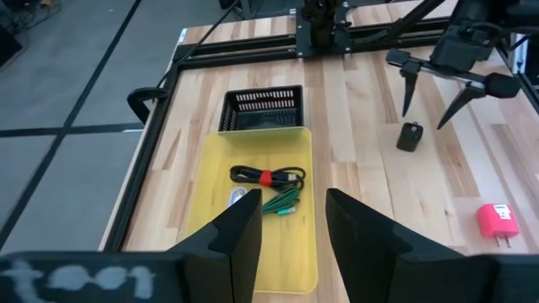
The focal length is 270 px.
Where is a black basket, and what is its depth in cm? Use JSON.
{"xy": [258, 108], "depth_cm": 57.4}
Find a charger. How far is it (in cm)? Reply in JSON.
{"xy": [498, 226], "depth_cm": 35.8}
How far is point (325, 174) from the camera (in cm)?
47.7
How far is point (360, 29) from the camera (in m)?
0.650
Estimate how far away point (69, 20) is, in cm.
292.7
